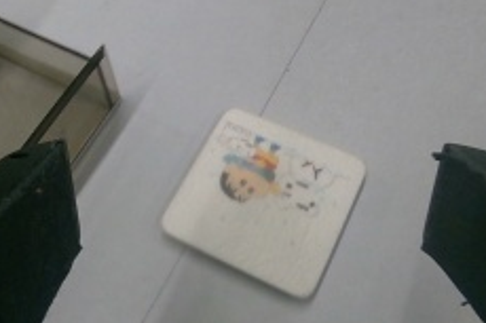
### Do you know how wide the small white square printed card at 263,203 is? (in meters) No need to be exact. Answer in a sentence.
The small white square printed card at 263,203 measures 0.06 m across.

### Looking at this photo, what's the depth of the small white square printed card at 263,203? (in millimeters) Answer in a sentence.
The camera sees the small white square printed card at 263,203 at a depth of 160 mm.

